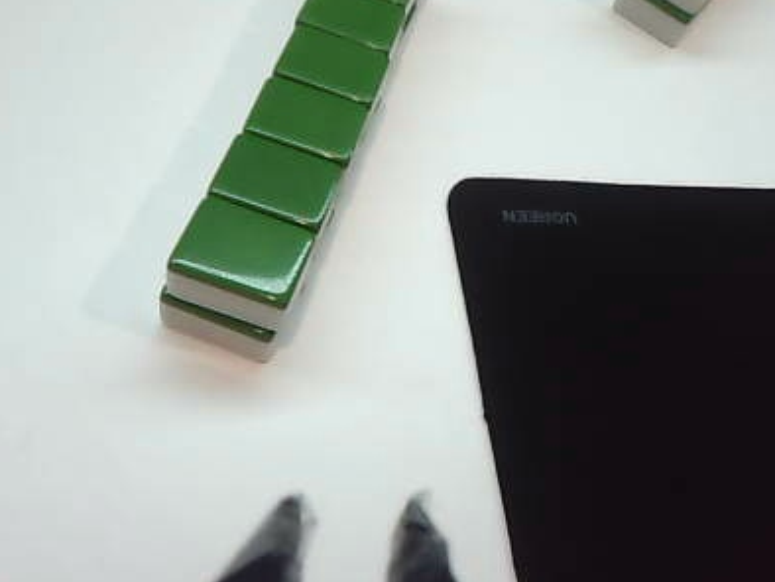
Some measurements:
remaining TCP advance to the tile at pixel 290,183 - 226mm.
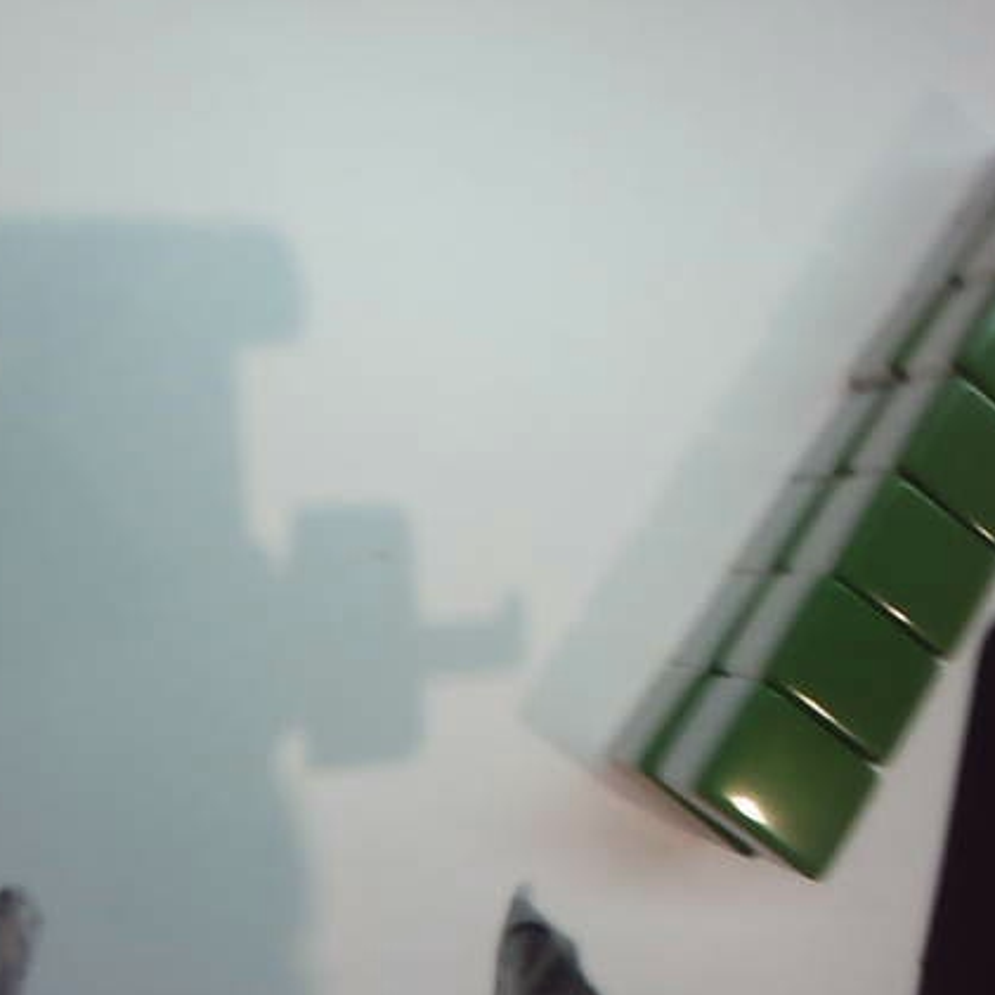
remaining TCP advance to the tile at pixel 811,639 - 160mm.
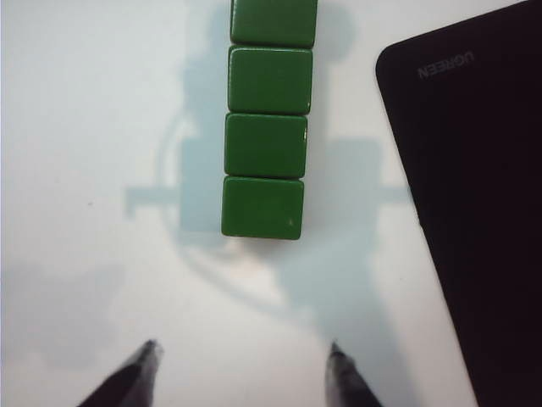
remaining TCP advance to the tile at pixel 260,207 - 115mm.
